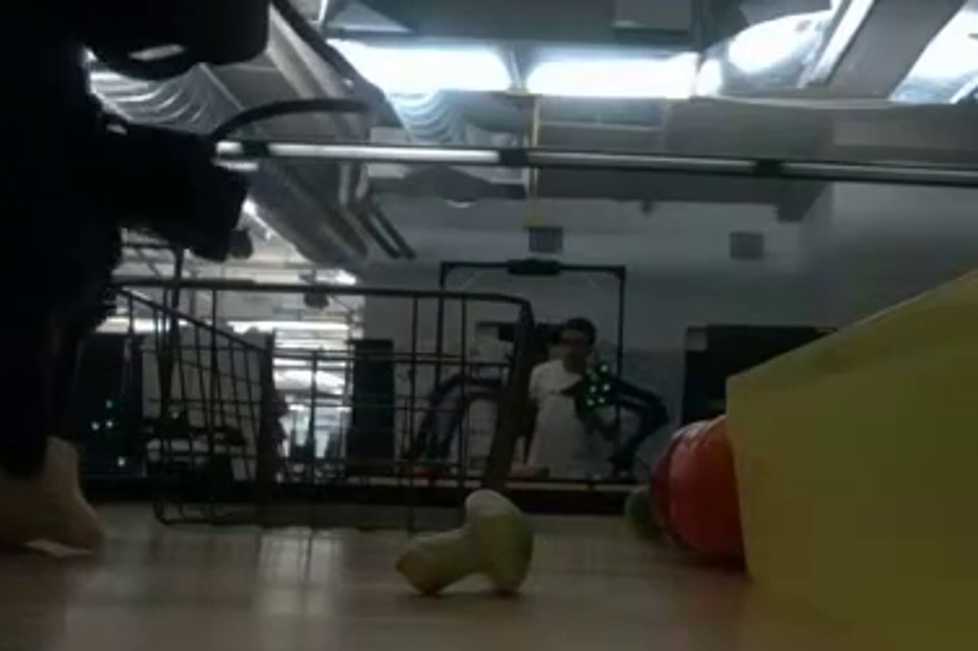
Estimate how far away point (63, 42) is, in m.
0.325
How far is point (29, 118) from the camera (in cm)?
31.2
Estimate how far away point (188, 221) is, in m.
0.337
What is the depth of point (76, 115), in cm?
32.1
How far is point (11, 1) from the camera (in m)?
0.310
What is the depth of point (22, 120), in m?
0.310
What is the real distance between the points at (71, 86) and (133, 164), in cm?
3.5
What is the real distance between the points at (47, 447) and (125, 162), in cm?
12.5
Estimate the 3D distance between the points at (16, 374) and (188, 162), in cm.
10.3
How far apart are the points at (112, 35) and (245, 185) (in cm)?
6.9
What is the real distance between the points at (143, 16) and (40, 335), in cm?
11.9
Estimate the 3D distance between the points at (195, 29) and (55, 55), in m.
0.060
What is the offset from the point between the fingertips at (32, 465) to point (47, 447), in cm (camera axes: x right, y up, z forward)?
-1.0, 0.5, 2.4
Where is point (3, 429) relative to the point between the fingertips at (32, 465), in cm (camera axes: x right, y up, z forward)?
1.1, 1.6, -3.2
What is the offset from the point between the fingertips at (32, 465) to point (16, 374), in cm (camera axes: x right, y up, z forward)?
1.8, 3.5, -3.4
